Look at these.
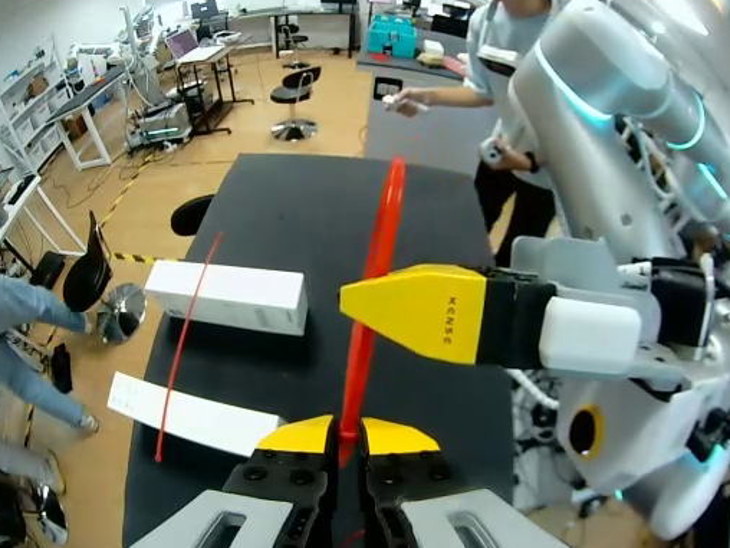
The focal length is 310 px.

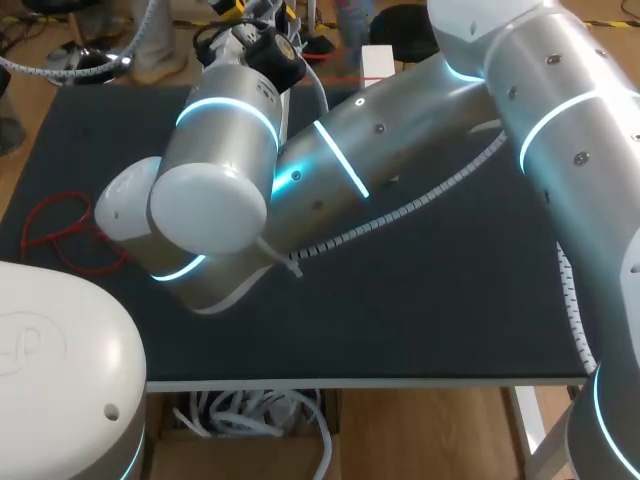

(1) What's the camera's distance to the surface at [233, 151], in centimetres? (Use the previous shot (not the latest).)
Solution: 211.3 centimeters
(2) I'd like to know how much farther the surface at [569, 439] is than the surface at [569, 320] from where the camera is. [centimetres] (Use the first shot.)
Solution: 4.4 centimeters
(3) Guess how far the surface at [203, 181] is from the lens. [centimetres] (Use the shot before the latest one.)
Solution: 189.9 centimeters
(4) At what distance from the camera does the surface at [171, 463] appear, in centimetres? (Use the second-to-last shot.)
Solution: 36.1 centimeters
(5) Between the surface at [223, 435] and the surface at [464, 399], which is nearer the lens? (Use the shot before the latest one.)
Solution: the surface at [223, 435]
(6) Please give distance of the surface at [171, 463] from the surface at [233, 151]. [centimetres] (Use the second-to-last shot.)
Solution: 228.9 centimeters
